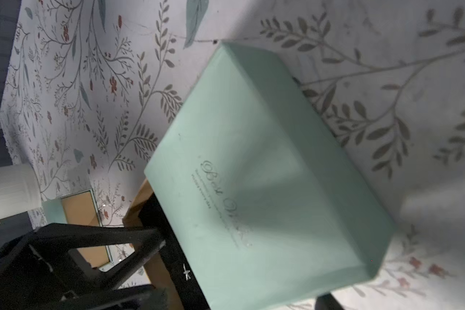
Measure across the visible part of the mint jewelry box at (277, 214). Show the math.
True size ≈ 8.2 cm
Edges: (205, 68), (317, 295)
Size in pixels = √((317 - 205)² + (295 - 68)²) = 253 px
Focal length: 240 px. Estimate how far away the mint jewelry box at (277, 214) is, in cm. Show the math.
Depth = focal length · true size / size in pixels = 240 · 8.2 / 253 = 7.8 cm
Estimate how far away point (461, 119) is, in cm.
8.1
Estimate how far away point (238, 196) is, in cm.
9.3
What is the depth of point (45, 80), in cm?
33.2
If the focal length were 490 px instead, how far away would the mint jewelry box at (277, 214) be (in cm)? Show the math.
Depth = focal length · true size / size in pixels = 490 · 8.2 / 253 = 15.9 cm
